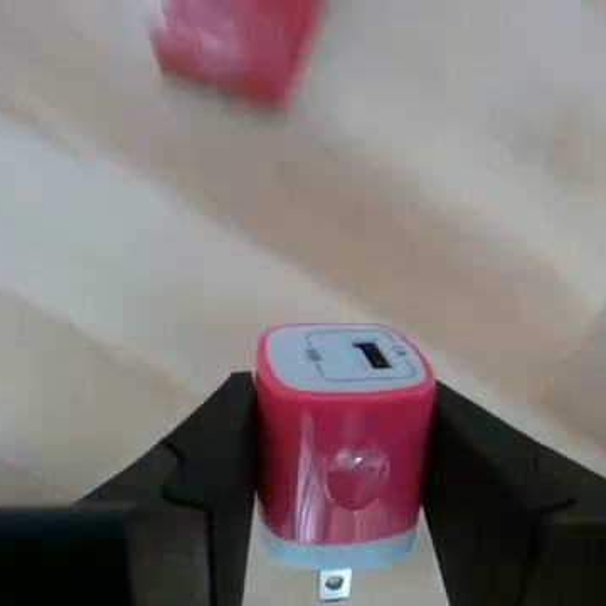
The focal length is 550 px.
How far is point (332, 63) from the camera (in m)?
0.148
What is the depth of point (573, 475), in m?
0.066
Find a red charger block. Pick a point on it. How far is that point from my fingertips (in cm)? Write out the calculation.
Where the fingertips would meet: at (336, 399), depth ≈ 10.9 cm
Red charger block: at (342, 377), depth ≈ 8.6 cm
Ahead = object depth - fingertip depth = 8.6 - 10.9 = -2.3 cm
Right of the fingertips ≈ -0.1 cm
Down from the fingertips ≈ -0.7 cm
Distance = √(ahead² + right² + down²) = √((-2.3)² + (-0.1)² + (-0.7)²) = 2.4 cm
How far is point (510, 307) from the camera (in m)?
0.166
